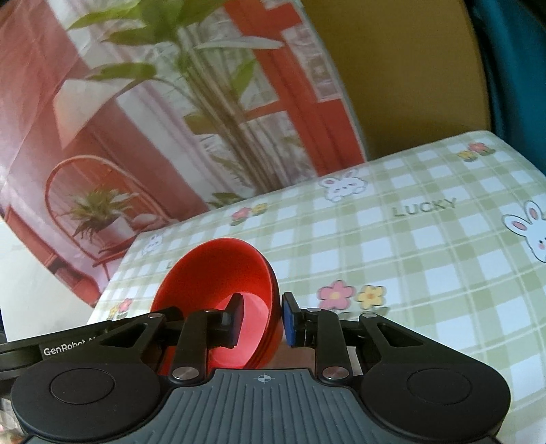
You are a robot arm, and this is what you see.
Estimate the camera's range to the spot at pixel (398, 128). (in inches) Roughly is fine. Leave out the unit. 17
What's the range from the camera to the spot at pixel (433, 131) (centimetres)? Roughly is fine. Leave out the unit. 41
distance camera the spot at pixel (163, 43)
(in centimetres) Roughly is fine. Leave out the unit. 34
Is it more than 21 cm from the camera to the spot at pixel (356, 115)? Yes
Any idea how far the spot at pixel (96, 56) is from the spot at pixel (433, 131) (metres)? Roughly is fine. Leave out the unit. 0.72
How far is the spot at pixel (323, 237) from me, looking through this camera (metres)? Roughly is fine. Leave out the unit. 0.35
